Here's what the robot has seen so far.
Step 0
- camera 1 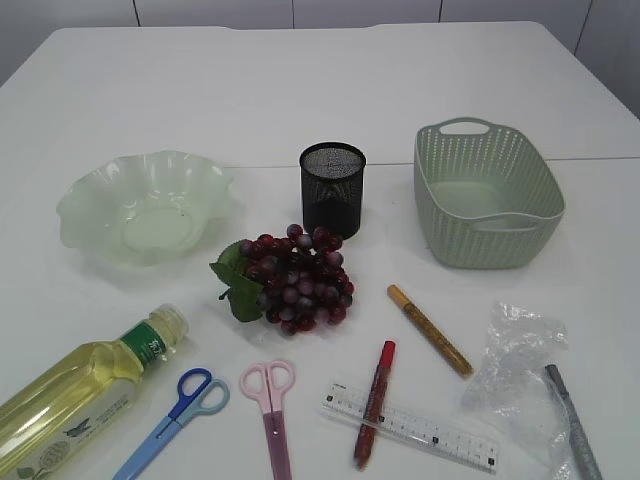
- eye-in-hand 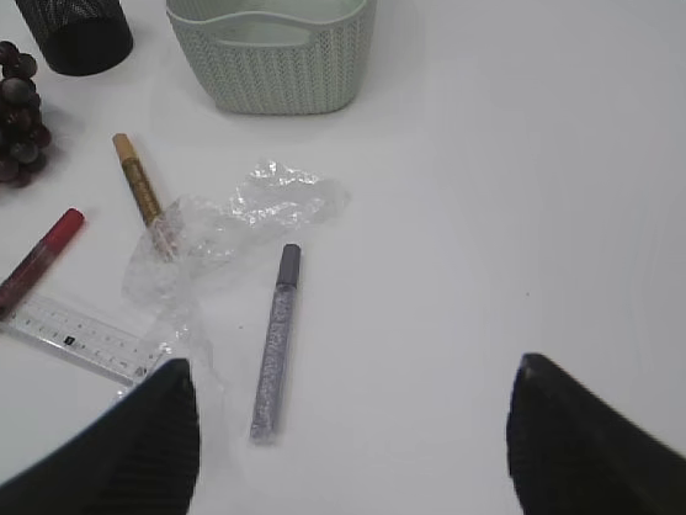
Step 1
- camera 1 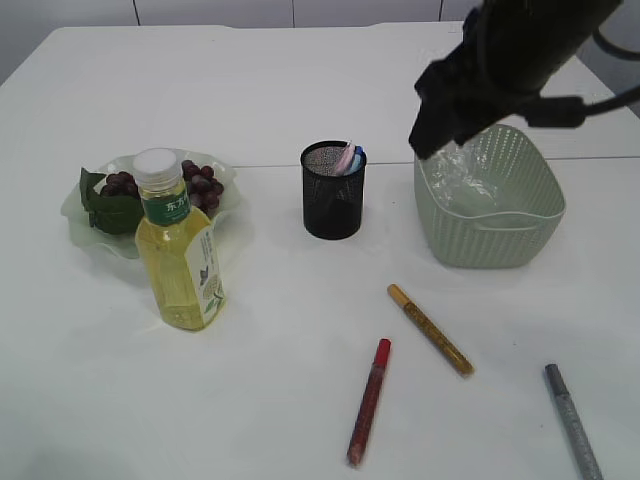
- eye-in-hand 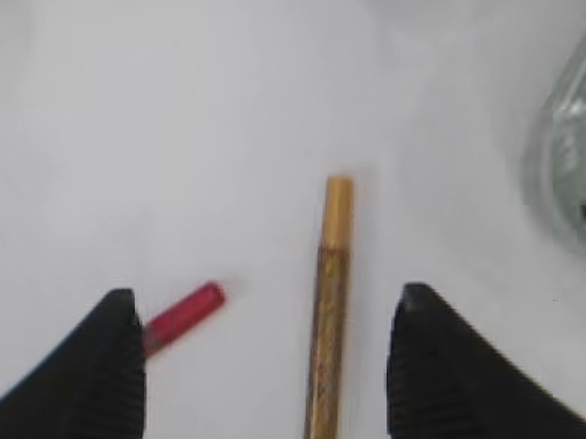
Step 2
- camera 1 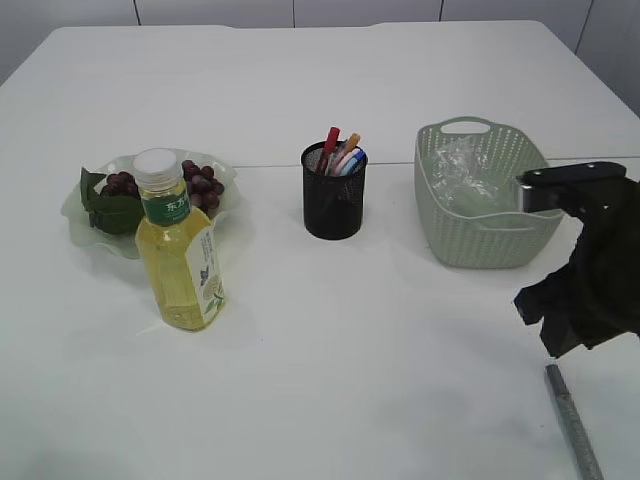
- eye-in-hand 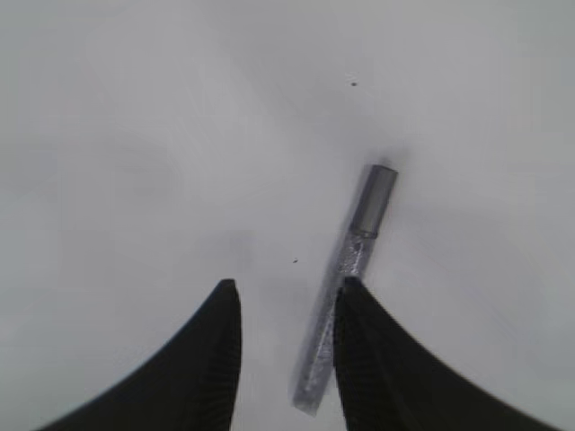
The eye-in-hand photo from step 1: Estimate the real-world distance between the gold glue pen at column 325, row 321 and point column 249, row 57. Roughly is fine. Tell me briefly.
13 centimeters or so.
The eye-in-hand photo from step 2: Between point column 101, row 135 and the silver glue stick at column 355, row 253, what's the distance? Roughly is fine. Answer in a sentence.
I get 13 centimeters.
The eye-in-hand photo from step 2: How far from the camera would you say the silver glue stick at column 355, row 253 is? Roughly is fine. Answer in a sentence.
The silver glue stick at column 355, row 253 sits about 21 centimeters away.
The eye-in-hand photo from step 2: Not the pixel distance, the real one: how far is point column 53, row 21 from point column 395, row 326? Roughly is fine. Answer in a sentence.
That's roughly 20 centimeters.
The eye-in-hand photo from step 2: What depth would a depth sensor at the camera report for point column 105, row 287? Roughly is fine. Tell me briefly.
23 centimeters or so.
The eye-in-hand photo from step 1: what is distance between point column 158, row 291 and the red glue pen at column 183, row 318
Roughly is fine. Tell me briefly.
2 centimeters
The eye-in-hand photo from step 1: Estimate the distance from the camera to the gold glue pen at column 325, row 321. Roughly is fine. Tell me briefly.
About 32 centimeters from the camera.
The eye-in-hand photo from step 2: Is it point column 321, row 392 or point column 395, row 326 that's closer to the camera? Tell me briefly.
Going with point column 395, row 326.
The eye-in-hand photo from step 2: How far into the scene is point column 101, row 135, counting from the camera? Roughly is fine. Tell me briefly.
Estimated at 21 centimeters.
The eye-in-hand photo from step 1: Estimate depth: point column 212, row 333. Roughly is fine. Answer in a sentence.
That's 34 centimeters.
